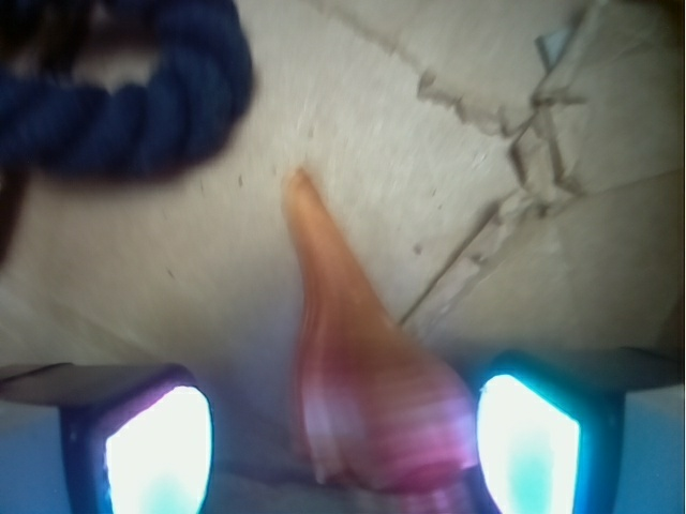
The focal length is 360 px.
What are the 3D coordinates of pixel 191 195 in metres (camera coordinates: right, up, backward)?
(-0.035, 0.017, -0.090)

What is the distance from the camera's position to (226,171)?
0.089 m

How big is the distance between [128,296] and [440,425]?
87mm

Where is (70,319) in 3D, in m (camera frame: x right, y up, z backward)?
(-0.073, -0.016, -0.096)

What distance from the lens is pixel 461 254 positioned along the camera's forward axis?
0.283 feet

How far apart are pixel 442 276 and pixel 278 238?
0.139 ft

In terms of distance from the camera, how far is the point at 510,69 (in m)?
0.081

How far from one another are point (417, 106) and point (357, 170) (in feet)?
0.069

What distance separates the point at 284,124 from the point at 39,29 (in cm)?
7.1

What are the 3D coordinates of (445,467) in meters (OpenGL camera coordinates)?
(0.028, -0.049, -0.082)

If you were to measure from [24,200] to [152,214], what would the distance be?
1.58 inches

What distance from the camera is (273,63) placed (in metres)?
0.084

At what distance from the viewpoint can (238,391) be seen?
94 millimetres

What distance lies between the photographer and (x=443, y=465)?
82 millimetres

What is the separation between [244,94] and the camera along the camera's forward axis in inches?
3.34

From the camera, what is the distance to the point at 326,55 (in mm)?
84

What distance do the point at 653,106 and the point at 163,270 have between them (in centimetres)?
13.2

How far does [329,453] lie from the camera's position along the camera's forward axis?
0.087m
